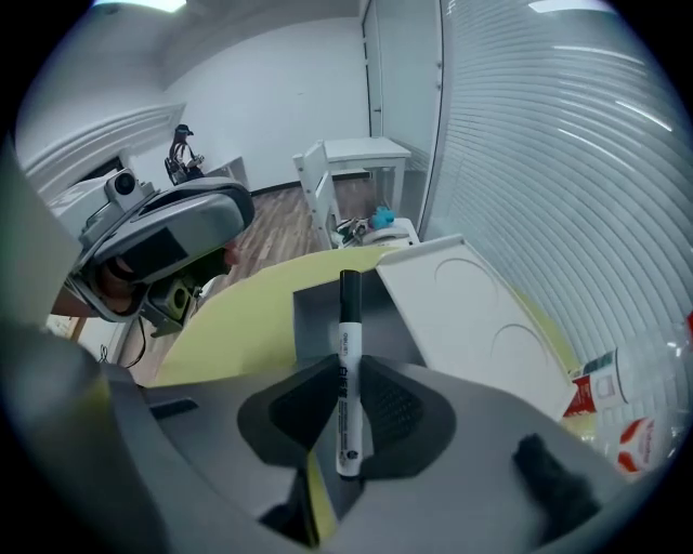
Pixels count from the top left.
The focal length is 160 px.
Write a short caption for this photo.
A gripper holds an object upright above a table in a white room.
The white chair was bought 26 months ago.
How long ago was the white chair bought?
26 months ago
Is the distance from the camera to the spot at (425, 133) greater than the distance to the marker at pixel (345, 368)?
yes
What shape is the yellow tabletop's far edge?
Curved, like a circle
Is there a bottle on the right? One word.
Yes
Compute the norm of the vector from the lid at pixel (466, 313) to the marker at pixel (345, 368).
Roughly 134 millimetres.
What is the distance between the camera and the spot at (286, 150)?
Its depth is about 2125 millimetres.
